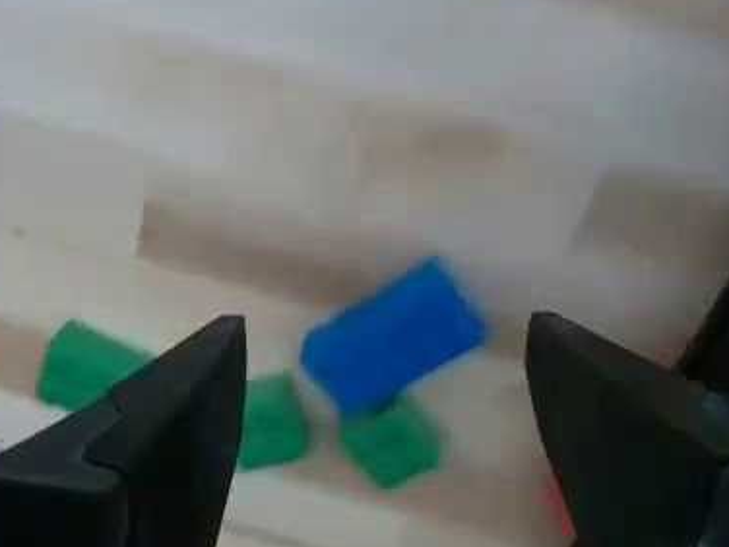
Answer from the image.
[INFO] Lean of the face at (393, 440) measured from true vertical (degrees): 89
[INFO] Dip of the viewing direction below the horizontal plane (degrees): 64
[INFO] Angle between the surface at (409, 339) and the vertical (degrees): 85
